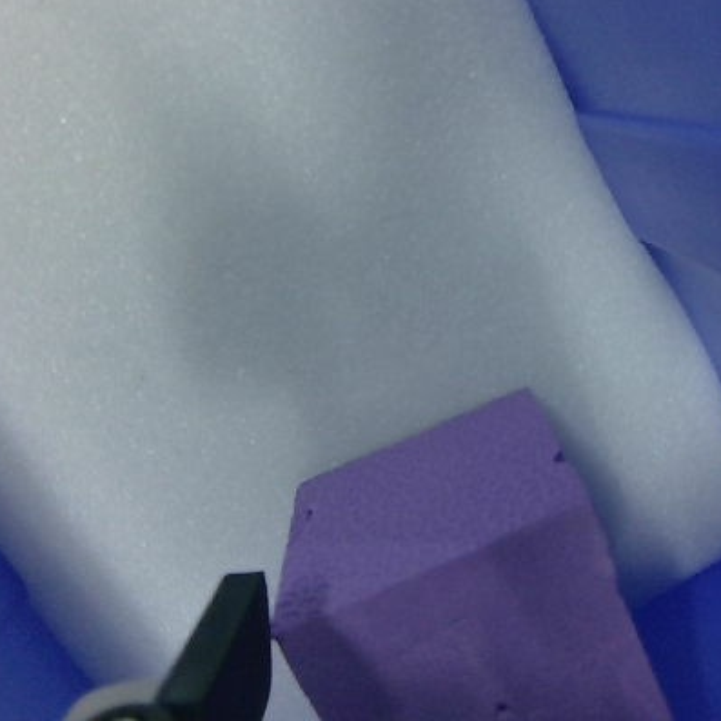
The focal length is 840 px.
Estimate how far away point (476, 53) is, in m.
0.187
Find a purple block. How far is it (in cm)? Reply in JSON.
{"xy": [467, 576], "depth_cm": 14.6}
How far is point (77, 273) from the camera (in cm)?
18.9
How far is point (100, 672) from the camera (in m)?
0.211
